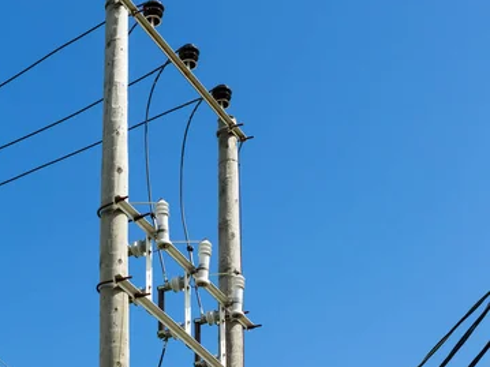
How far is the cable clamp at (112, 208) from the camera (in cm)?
1389.1
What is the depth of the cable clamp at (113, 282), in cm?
1353.1
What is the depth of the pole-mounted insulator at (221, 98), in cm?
1750.0
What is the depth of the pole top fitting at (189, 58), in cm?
1653.1
